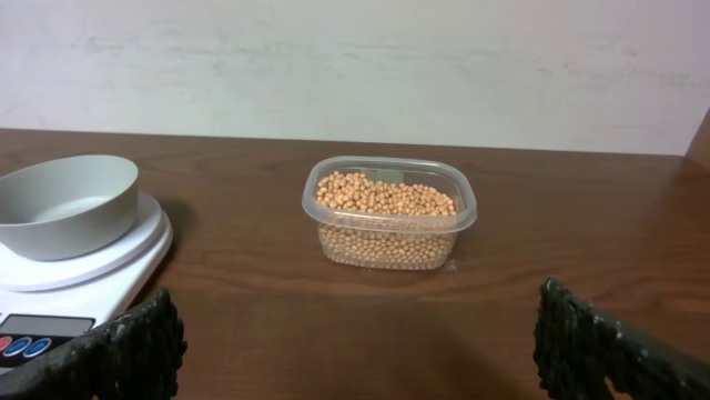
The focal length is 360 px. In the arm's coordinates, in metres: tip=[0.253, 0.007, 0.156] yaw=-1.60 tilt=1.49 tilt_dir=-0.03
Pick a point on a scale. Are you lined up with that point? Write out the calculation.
Scale: pixel (64, 295)
Spot straight below the gripper: below the picture
Error right in the picture: about -0.230 m
Error up in the picture: about 0.145 m
Picture right, in the arm's axes = (cos(yaw), sin(yaw)) = (cos(-1.60), sin(-1.60)) = (-0.029, -1.000)
Picture up, in the arm's axes = (-sin(yaw), cos(yaw)) = (1.000, -0.029)
Move = error right * picture right + error up * picture up = -0.230 * (-0.029, -1.000) + 0.145 * (1.000, -0.029) = (0.152, 0.226) m
Target = tip + move = (0.253, 0.007) + (0.152, 0.226) = (0.405, 0.233) m
Distance to move = sqrt(0.152^2 + 0.226^2) = 0.272 m
Lined up (within 0.02 m)? 0.272 >= 0.02, so no
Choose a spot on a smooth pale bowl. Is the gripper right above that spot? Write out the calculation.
Smooth pale bowl: pixel (70, 196)
Spot straight below the gripper: below the picture
Error right in the picture: about -0.277 m
Error up in the picture: about 0.240 m
Picture right, in the arm's axes = (cos(yaw), sin(yaw)) = (cos(-1.60), sin(-1.60)) = (-0.029, -1.000)
Picture up, in the arm's axes = (-sin(yaw), cos(yaw)) = (1.000, -0.029)
Move = error right * picture right + error up * picture up = -0.277 * (-0.029, -1.000) + 0.240 * (1.000, -0.029) = (0.248, 0.270) m
Target = tip + move = (0.253, 0.007) + (0.248, 0.270) = (0.501, 0.277) m
Distance to move = sqrt(0.248^2 + 0.270^2) = 0.367 m
Lined up (within 0.02 m)? 0.367 >= 0.02, so no
